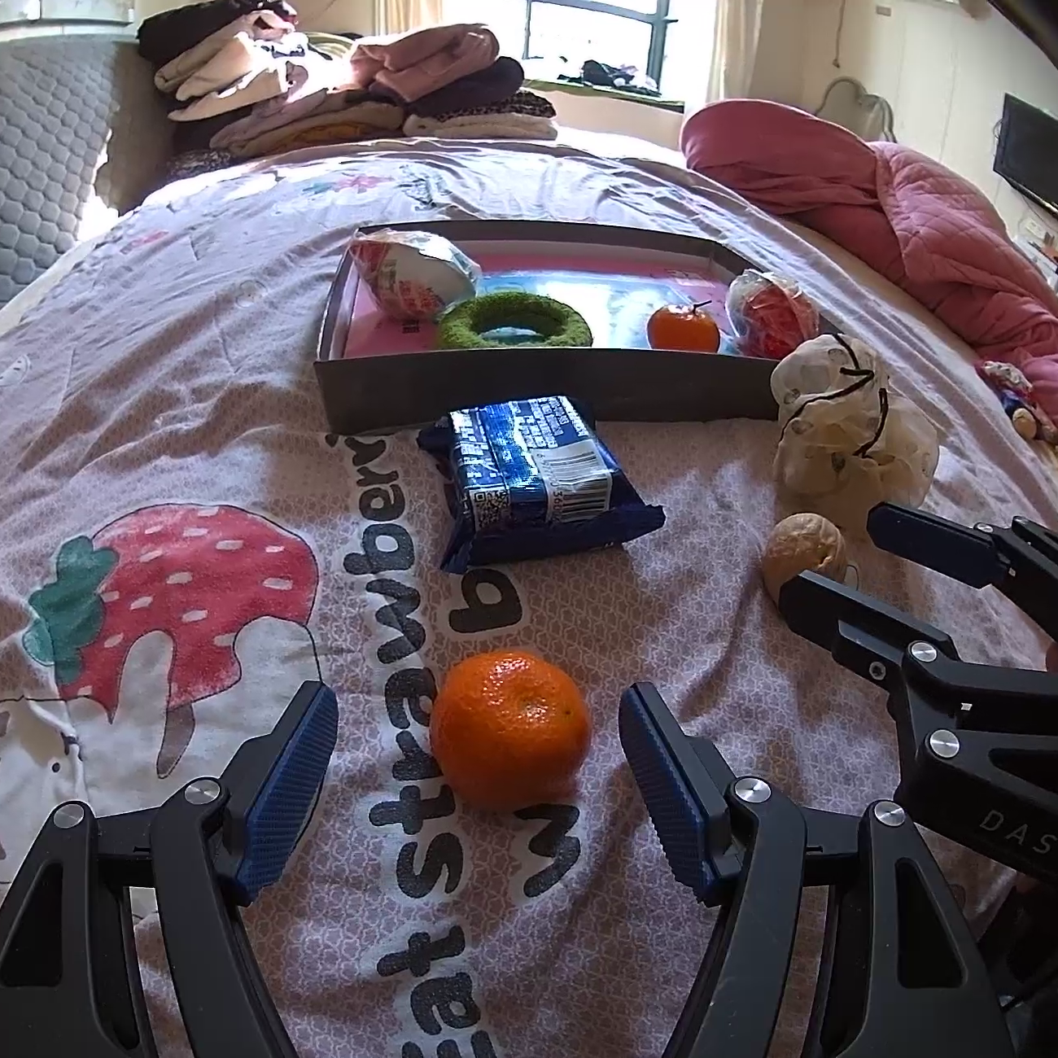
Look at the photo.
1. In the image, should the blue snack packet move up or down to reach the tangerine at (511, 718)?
Down
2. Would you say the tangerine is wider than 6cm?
Nope
